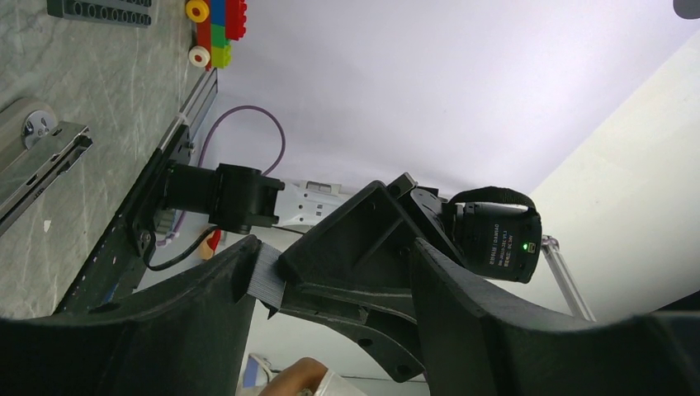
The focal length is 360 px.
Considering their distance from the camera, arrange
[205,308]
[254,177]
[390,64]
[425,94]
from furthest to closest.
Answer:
1. [425,94]
2. [390,64]
3. [254,177]
4. [205,308]

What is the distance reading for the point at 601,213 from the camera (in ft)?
3.693

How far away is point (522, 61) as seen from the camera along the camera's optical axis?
0.696m

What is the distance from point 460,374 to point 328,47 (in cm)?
64.5

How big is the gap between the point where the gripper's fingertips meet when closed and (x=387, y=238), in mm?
36

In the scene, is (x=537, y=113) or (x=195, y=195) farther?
(x=537, y=113)

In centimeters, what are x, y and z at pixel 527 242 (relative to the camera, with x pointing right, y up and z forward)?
(12.6, -3.0, 25.1)

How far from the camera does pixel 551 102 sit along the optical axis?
772mm

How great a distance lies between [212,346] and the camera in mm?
96

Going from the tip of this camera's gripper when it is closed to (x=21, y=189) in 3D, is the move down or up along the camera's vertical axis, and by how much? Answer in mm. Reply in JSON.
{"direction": "up", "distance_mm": 23}

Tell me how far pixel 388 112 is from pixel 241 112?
1.003 feet

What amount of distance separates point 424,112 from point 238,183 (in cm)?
46.0

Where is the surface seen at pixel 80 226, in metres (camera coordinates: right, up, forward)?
(-0.235, -0.023, 0.308)

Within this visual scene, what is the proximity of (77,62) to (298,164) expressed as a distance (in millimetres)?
579

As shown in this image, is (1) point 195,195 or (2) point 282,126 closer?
(1) point 195,195

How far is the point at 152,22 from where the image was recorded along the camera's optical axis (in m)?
0.377

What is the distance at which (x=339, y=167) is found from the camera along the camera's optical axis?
2.790 feet

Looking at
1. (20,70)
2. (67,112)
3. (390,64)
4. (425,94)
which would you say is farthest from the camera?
(425,94)

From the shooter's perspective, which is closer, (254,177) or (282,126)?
(254,177)

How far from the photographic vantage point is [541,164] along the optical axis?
908 millimetres

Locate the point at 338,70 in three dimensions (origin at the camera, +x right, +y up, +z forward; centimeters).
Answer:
(-2.0, 24.6, 67.5)

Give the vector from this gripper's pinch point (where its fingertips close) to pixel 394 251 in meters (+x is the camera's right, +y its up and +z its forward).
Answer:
(0.029, -0.008, 0.028)

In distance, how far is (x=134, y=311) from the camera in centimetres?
7.1

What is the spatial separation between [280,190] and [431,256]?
1.280 ft

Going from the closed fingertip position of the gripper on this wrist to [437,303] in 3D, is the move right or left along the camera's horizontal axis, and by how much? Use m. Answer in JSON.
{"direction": "right", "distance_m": 0.031}

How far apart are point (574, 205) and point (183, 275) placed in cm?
124.0

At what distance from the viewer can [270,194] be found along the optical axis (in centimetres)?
47.9
